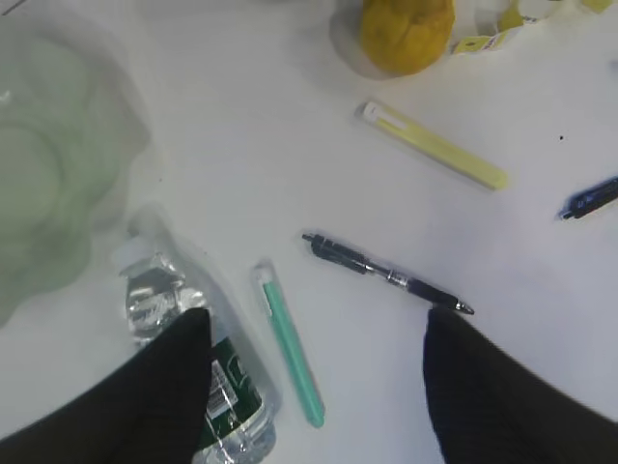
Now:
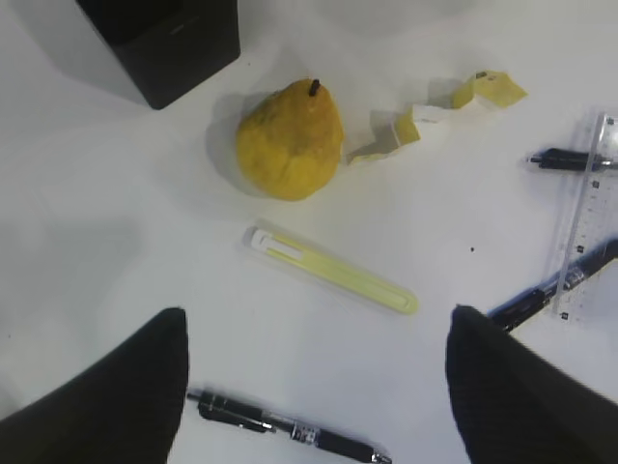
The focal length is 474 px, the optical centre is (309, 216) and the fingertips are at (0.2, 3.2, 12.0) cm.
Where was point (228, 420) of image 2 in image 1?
[334, 258]
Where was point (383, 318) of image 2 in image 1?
[474, 190]
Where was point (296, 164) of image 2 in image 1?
[414, 32]
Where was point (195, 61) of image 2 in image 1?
out of view
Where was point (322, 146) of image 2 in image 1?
[437, 19]
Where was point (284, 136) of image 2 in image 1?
[406, 4]
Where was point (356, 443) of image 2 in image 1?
[443, 293]
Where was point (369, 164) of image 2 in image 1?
[471, 55]
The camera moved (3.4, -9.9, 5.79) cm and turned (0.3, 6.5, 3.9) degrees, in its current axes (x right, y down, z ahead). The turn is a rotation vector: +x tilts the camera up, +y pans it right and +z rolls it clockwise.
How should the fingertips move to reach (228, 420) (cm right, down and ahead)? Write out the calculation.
Match in image 1: (334, 258)
Lens distortion: small
Corrected for the turn = (334, 258) rotated by (-0.3, -6.5, -3.9) degrees = (283, 261)
Disparity in y = 261 - 420 = -159 px
Pixels from centre = 261 - 216 = 45 px
Depth = (focal length · move down - pixels from centre · move ahead) / disparity = (474 · (-9.9) - 45 · 5.79) / (-159) = (-4692.6 - 260.55) / (-159) = -4953.15 / (-159) = 31.2 cm
Right of the camera ≈ -5.3 cm
Down from the camera ≈ 13.2 cm
From the fingertips = (right, down, depth) - fingertips = (-5.3, 13.2, 31.2) - (0.2, 3.2, 12.0) = (-5.5, 10.0, 19.2) cm
Between the fingers? no
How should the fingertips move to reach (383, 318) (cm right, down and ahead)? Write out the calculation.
Match in image 1: (474, 190)
Lens distortion: small
Corrected for the turn = (474, 190) rotated by (-0.3, -6.5, -3.9) degrees = (414, 184)
Disparity in y = 184 - 318 = -134 px
Pixels from centre = 184 - 216 = -32 px
Depth = (focal length · move down - pixels from centre · move ahead) / disparity = (474 · (-9.9) - (-32) · 5.79) / (-134) = (-4692.6 - (-185.28)) / (-134) = -4507.32 / (-134) = 33.6 cm
Right of the camera = (x - centre x) · depth / focal length = (383 - 309) · 33.6 / 474 = 5.2 cm
Down from the camera = (y - centre y) · depth / focal length = (318 - 216) · 33.6 / 474 = 7.2 cm
From the fingertips = (right, down, depth) - fingertips = (5.2, 7.2, 33.6) - (0.2, 3.2, 12.0) = (5.0, 4.0, 21.6) cm
Between the fingers? no
